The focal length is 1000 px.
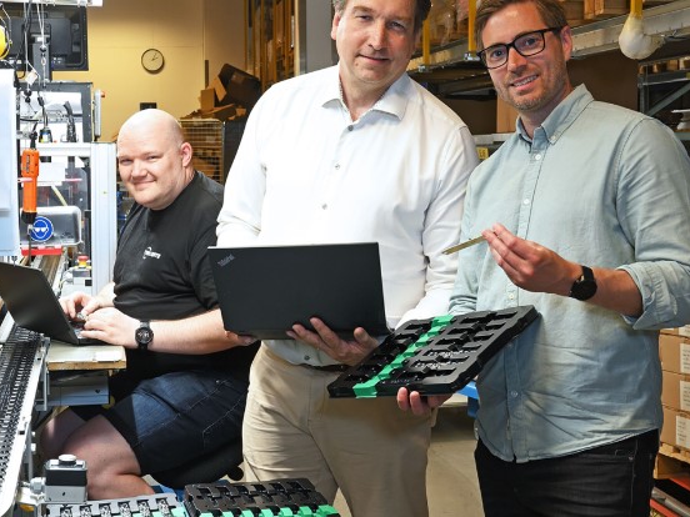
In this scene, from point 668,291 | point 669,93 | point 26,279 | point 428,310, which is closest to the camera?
point 668,291

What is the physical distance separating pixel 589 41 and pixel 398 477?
6.86 feet

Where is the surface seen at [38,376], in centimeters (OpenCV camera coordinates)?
(-82, 32, 265)

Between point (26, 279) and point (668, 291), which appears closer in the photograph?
point (668, 291)

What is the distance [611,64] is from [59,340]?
7.53 feet

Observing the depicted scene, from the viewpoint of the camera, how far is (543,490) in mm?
1863

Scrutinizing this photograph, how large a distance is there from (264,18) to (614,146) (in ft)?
26.5

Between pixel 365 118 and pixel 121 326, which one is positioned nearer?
pixel 365 118

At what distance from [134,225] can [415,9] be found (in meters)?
1.47

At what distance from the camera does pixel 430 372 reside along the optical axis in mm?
1769

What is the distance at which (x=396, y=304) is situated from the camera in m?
2.26

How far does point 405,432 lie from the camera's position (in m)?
2.29

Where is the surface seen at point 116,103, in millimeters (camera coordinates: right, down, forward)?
(-2778, -1895, 12105)

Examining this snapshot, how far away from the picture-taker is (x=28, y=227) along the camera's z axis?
10.3 ft

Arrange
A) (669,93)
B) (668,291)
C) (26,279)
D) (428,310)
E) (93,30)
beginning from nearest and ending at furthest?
(668,291) < (428,310) < (26,279) < (669,93) < (93,30)

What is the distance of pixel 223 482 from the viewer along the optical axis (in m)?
1.86

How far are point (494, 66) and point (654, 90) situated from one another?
368 cm

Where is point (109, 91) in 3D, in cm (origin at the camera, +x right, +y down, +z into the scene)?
(-286, -202, 1206)

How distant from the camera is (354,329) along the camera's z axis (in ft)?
6.86

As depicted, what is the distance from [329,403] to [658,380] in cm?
75

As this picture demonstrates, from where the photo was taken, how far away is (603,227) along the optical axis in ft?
5.91

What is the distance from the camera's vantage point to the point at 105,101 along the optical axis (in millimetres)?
12093

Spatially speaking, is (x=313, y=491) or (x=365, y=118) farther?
(x=365, y=118)
